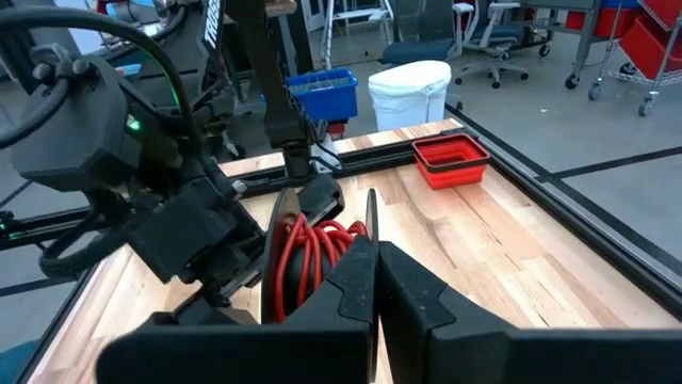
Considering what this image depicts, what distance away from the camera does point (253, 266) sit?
24.6cm

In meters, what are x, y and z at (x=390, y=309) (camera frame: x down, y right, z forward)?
(0.027, 0.011, 0.081)

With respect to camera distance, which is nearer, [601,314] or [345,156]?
[601,314]

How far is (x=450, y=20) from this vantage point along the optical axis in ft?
8.85

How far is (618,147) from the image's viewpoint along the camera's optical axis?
6.918 feet

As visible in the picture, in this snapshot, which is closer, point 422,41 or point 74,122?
point 74,122

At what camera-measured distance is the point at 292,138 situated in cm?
62.9

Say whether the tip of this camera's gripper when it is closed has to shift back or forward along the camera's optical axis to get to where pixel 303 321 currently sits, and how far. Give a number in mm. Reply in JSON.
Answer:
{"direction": "back", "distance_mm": 51}

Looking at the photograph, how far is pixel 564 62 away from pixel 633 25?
3.713 feet

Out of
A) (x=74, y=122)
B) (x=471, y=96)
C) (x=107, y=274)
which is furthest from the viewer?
(x=471, y=96)

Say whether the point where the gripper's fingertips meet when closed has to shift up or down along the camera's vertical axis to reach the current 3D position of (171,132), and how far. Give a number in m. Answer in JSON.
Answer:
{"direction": "up", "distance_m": 0.061}

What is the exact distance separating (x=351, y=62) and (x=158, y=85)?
15.185 feet

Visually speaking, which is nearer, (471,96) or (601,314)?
(601,314)

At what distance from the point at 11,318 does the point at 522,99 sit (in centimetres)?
362.3

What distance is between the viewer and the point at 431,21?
8.993 ft

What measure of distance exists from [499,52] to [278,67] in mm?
3402

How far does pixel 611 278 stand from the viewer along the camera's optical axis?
41.6cm

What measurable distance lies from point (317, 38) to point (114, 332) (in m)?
4.84

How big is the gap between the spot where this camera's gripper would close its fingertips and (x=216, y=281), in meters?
0.16

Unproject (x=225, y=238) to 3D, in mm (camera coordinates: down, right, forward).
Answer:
(30, -79, 232)

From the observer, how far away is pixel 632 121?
2.36 meters

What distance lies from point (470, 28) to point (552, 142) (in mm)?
1373

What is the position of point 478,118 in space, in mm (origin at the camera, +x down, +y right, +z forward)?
(-596, 1088, 2746)

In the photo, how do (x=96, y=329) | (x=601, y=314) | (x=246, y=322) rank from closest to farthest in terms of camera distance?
1. (x=246, y=322)
2. (x=601, y=314)
3. (x=96, y=329)

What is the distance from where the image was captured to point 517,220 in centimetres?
52.9

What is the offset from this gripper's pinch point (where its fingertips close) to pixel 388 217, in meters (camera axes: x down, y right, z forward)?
(0.021, 0.065, 0.467)

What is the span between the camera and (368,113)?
2.92 m
